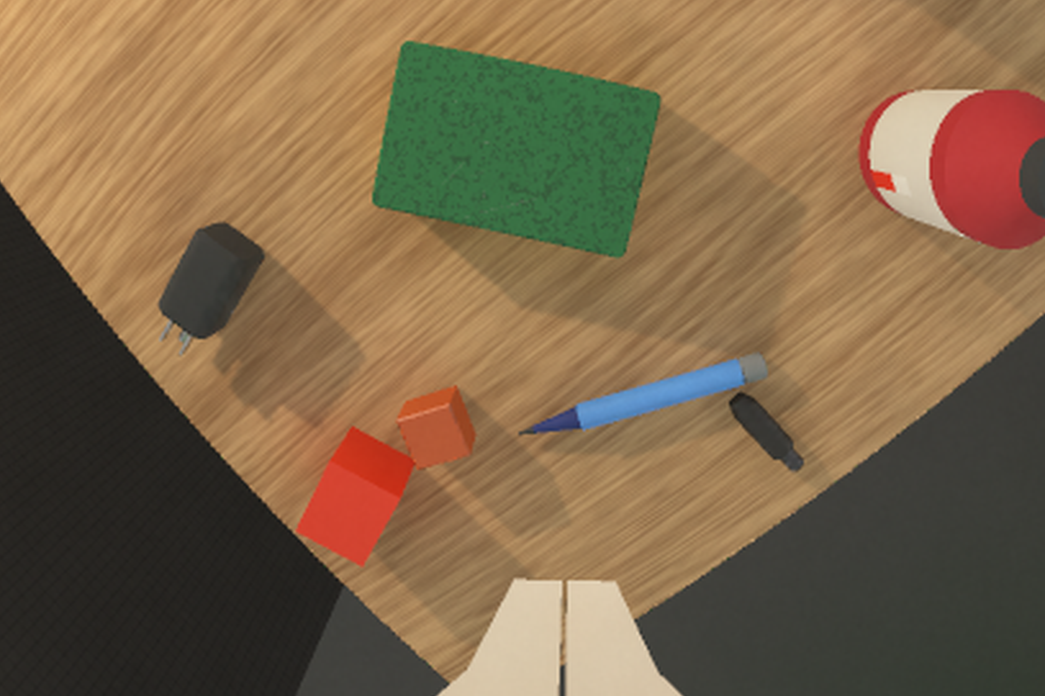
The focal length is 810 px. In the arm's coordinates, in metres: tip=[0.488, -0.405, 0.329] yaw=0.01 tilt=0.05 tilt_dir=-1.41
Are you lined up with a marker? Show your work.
Marker: pixel (656, 394)
Going straight down, the gripper lands at: (564, 254)
Offset right in the picture ≈ 0.044 m
Offset up in the picture ≈ -0.065 m
Picture right, in the arm's axes = (cos(yaw), sin(yaw)) = (cos(0.01), sin(0.01)) = (1.000, 0.010)
Picture up, in the arm's axes = (-sin(yaw), cos(yaw)) = (-0.010, 1.000)
Move = offset right × picture right + offset up × picture up = 0.044 × (1.000, 0.010) + (-0.065) × (-0.010, 1.000) = (0.045, -0.065) m
New position = tip + move = (0.488, -0.405) + (0.045, -0.065) = (0.533, -0.470) m
Length of the move = √(0.045² + (-0.065)²) = 0.079 m
Lined up (within 0.02 m)? 0.079 ≥ 0.02, so no
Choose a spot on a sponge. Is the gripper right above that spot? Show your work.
Sponge: pixel (514, 147)
Going straight down, the gripper lands at: (564, 254)
Offset right in the picture ≈ -0.021 m
Offset up in the picture ≈ 0.052 m
Picture right, in the arm's axes = (cos(yaw), sin(yaw)) = (cos(0.01), sin(0.01)) = (1.000, 0.010)
Picture up, in the arm's axes = (-sin(yaw), cos(yaw)) = (-0.010, 1.000)
Move = offset right × picture right + offset up × picture up = -0.021 × (1.000, 0.010) + 0.052 × (-0.010, 1.000) = (-0.022, 0.052) m
New position = tip + move = (0.488, -0.405) + (-0.022, 0.052) = (0.466, -0.353) m
Length of the move = √((-0.022)² + 0.052²) = 0.056 m
Lined up (within 0.02 m)? 0.056 ≥ 0.02, so no
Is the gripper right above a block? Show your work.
Block: pixel (437, 427)
Going straight down, the gripper lands at: (564, 254)
Offset right in the picture ≈ -0.060 m
Offset up in the picture ≈ -0.077 m
Picture right, in the arm's axes = (cos(yaw), sin(yaw)) = (cos(0.01), sin(0.01)) = (1.000, 0.010)
Picture up, in the arm's axes = (-sin(yaw), cos(yaw)) = (-0.010, 1.000)
Move = offset right × picture right + offset up × picture up = -0.060 × (1.000, 0.010) + (-0.077) × (-0.010, 1.000) = (-0.059, -0.078) m
New position = tip + move = (0.488, -0.405) + (-0.059, -0.078) = (0.429, -0.483) m
Length of the move = √((-0.059)² + (-0.078)²) = 0.098 m
Lined up (within 0.02 m)? 0.098 ≥ 0.02, so no
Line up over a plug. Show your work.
Plug: pixel (766, 430)
Going straight down, the gripper lands at: (564, 254)
Offset right in the picture ≈ 0.100 m
Offset up in the picture ≈ -0.084 m
Picture right, in the arm's axes = (cos(yaw), sin(yaw)) = (cos(0.01), sin(0.01)) = (1.000, 0.010)
Picture up, in the arm's axes = (-sin(yaw), cos(yaw)) = (-0.010, 1.000)
Move = offset right × picture right + offset up × picture up = 0.100 × (1.000, 0.010) + (-0.084) × (-0.010, 1.000) = (0.101, -0.083) m
New position = tip + move = (0.488, -0.405) + (0.101, -0.083) = (0.589, -0.488) m
Length of the move = √(0.101² + (-0.083)²) = 0.131 m
Lined up before moving (within 0.02 m)? 0.131 ≥ 0.02, so no
